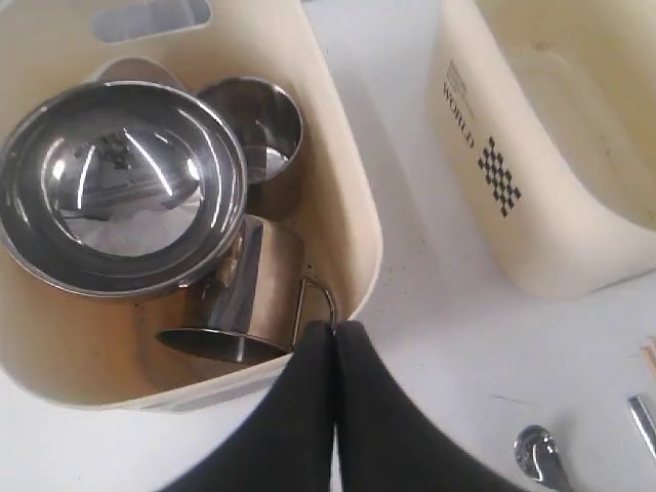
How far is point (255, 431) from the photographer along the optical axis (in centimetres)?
7.3

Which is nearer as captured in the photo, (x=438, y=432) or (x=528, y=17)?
(x=438, y=432)

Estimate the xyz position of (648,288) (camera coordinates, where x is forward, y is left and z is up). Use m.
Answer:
(0.390, -0.246, -0.050)

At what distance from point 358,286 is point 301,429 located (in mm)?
218

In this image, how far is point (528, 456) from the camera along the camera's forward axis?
1.079ft

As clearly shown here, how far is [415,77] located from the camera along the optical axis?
469 millimetres

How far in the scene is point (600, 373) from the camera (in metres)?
0.360

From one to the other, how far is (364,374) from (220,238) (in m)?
0.176

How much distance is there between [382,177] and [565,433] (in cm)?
22.7

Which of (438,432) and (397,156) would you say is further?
(397,156)

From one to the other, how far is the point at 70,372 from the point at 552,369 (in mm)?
308

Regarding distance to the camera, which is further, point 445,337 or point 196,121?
point 445,337

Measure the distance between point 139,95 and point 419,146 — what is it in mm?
251

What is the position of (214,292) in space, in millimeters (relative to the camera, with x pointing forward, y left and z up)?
(284, 63, -39)

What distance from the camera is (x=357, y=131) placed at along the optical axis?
1.451ft

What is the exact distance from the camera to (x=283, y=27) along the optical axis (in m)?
0.309

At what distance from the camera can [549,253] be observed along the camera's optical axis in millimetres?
309

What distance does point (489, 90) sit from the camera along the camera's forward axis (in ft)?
1.013

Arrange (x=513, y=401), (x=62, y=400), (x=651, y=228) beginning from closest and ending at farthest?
(x=62, y=400) < (x=513, y=401) < (x=651, y=228)

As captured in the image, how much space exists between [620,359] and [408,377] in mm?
154

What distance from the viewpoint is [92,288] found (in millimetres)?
242

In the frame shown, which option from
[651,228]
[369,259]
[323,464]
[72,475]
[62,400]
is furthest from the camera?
[651,228]

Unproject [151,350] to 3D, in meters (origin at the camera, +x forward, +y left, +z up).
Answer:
(0.356, 0.123, -0.089)
